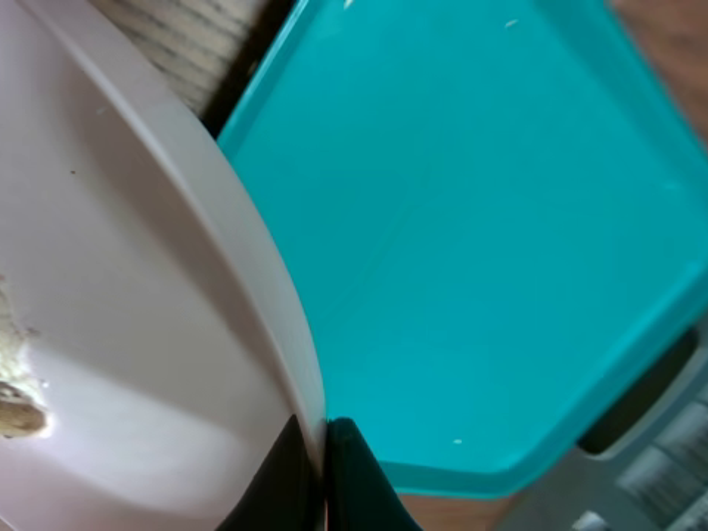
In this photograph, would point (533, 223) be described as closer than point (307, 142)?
No

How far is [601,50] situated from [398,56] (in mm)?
104

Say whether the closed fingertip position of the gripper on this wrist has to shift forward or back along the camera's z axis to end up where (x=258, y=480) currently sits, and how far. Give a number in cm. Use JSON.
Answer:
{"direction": "back", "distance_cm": 2.9}

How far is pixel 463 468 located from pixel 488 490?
42 millimetres

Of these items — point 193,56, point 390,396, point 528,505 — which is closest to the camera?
point 193,56

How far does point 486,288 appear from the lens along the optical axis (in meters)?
0.30

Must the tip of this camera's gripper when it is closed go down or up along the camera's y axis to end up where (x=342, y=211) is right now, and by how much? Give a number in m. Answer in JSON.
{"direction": "up", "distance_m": 0.059}

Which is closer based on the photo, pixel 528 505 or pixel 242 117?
pixel 242 117

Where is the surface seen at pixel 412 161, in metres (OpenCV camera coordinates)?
(0.027, -0.048, 0.225)

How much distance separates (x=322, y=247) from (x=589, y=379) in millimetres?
310

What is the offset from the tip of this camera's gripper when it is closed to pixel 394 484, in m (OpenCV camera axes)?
(0.037, 0.130, 0.265)

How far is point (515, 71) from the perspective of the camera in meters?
0.22

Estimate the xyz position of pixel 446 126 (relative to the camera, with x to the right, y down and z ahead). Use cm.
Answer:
(4.2, -6.4, 22.3)

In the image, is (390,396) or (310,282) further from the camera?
(390,396)

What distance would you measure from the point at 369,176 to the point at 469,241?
80 mm

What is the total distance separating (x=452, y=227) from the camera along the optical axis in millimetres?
258

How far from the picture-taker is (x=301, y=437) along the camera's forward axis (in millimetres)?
80

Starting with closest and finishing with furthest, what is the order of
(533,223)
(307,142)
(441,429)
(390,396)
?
(307,142), (533,223), (390,396), (441,429)

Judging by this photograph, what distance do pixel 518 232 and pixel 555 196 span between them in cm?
2.8

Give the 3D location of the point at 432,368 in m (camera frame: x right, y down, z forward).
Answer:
(0.051, 0.067, 0.319)

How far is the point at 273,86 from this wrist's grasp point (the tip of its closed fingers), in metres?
0.13

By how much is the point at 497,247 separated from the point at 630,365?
0.22 metres

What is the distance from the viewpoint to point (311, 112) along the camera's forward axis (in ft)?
0.63

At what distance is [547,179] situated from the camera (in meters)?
0.27

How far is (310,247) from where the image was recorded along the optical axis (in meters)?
0.23

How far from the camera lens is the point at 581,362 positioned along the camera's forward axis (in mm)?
400

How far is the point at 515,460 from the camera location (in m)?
0.45
